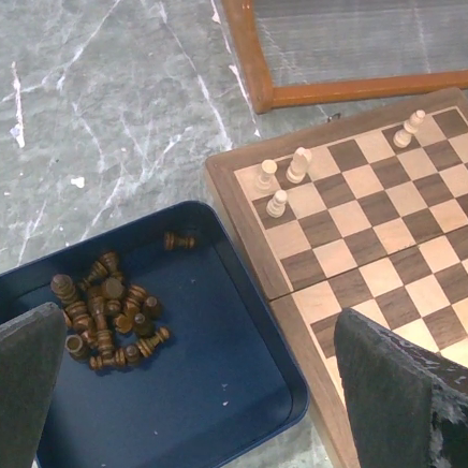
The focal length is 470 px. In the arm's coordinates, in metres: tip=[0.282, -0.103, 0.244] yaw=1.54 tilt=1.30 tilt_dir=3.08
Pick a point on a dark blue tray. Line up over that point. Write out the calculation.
Dark blue tray: at (149, 424)
Spot straight below the gripper: (175, 400)
Error right in the picture ≈ -0.019 m
Error up in the picture ≈ -0.019 m
Picture right, in the arm's axes = (cos(yaw), sin(yaw)) = (cos(1.54), sin(1.54)) = (0.031, 1.000)
Picture up, in the arm's axes = (-sin(yaw), cos(yaw)) = (-1.000, 0.031)
Move = error right * picture right + error up * picture up = -0.019 * (0.031, 1.000) + (-0.019) * (-1.000, 0.031) = (0.018, -0.020) m
Target = tip + move = (0.282, -0.103) + (0.018, -0.020) = (0.300, -0.123) m
Distance to move = sqrt(0.018^2 + (-0.020)^2) = 0.027 m
Lined up before moving (within 0.02 m)? 0.027 >= 0.02, so no
